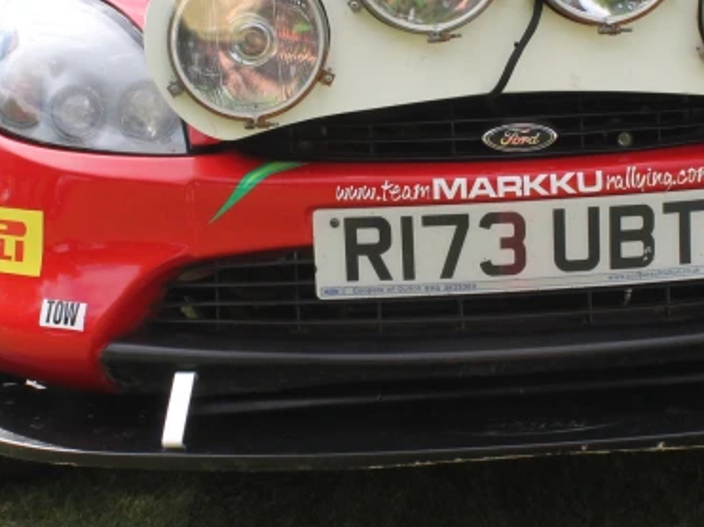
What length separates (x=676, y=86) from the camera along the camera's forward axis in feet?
6.39

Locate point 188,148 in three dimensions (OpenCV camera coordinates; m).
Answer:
(-0.23, -0.16, 1.96)

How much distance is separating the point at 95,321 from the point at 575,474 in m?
1.08

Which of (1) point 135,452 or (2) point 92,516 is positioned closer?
(1) point 135,452

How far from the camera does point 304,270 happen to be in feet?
6.52

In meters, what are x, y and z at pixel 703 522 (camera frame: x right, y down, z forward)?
(0.61, 0.45, 2.42)

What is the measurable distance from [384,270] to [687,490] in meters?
0.92

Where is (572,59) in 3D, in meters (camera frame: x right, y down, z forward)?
(0.31, -0.29, 1.93)

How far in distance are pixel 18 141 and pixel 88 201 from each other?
0.16 meters

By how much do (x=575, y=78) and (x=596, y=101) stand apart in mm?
89

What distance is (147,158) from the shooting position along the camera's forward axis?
1958mm

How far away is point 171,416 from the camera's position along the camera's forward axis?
1.91 meters

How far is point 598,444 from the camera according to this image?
191 cm

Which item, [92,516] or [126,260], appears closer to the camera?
[126,260]

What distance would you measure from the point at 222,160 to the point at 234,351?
0.27 m

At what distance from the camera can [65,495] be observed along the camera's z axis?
2685mm

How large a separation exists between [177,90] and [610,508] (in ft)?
3.77

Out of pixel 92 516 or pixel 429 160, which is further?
pixel 92 516

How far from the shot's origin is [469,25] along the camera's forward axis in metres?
1.90

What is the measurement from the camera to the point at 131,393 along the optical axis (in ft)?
6.83

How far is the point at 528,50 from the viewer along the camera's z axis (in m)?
1.92
